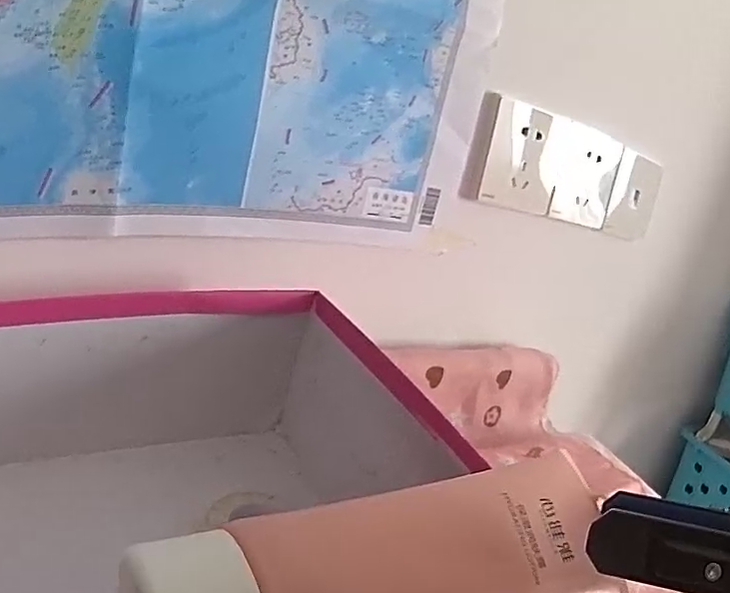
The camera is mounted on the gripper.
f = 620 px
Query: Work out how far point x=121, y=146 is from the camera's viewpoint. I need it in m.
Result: 0.306
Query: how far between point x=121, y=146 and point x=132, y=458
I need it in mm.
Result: 183
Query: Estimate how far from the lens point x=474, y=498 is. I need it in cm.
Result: 16.1
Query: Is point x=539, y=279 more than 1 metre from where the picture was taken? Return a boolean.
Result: False
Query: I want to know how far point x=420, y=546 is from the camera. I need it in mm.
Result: 138
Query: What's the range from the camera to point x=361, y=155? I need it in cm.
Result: 39.2
